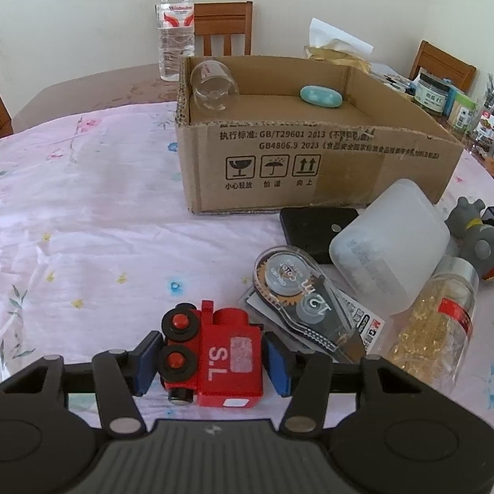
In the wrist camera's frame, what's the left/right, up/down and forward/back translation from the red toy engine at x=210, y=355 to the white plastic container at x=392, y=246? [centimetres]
right: 10.4 cm, up: 5.1 cm, forward: 1.8 cm
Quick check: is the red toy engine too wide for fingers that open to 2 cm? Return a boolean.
true
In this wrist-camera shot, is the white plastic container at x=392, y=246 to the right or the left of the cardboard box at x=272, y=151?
right
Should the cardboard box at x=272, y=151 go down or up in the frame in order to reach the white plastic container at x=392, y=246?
down
